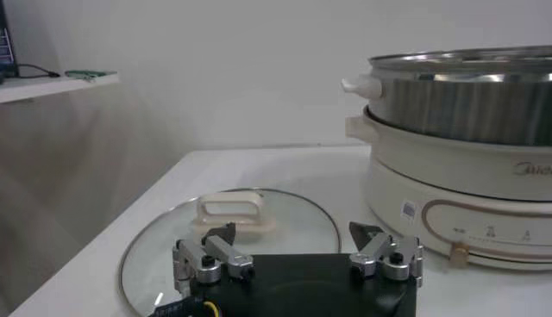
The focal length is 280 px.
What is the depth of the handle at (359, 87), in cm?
32.9
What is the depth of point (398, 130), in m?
0.317
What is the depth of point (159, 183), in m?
0.577
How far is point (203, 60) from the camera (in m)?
0.676
